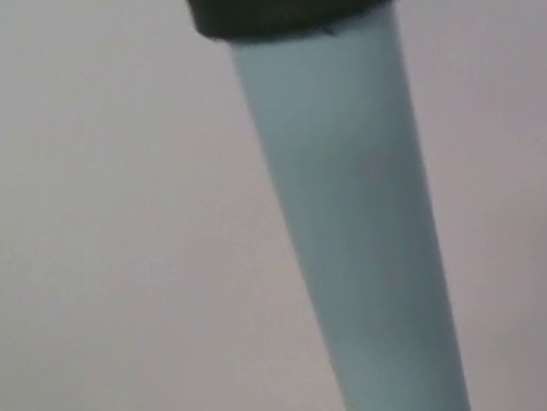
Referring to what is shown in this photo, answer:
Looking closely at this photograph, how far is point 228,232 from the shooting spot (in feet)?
1.47

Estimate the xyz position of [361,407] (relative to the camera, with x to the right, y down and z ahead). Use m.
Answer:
(0.012, 0.027, 0.089)

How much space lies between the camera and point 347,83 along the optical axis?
6.8 cm

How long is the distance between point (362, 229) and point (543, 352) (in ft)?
1.25

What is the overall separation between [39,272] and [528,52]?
38.7 cm

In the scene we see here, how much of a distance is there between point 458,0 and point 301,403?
0.33 metres

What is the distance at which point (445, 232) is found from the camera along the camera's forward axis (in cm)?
38.8

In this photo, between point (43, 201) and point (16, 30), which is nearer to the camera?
point (16, 30)

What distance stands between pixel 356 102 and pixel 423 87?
29.0 centimetres

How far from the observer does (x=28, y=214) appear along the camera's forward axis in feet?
1.66

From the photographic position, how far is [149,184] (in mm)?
450

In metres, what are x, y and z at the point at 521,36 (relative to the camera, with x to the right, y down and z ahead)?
(0.118, -0.081, 0.314)

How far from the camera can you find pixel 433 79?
342mm

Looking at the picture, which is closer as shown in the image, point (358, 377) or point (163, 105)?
point (358, 377)

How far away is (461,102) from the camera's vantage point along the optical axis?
0.34 m

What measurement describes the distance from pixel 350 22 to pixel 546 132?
0.30 m

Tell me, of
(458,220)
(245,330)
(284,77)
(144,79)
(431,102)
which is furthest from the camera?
(245,330)

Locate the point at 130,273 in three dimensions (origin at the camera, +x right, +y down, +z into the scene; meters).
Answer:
(-0.098, 0.050, 0.503)

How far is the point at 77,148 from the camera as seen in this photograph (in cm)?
45.6

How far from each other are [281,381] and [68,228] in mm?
186

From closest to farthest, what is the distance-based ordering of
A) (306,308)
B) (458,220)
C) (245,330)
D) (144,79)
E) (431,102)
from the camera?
1. (431,102)
2. (458,220)
3. (144,79)
4. (306,308)
5. (245,330)

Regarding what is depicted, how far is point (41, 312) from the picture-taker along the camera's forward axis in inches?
22.15

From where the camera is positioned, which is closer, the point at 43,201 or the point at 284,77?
the point at 284,77
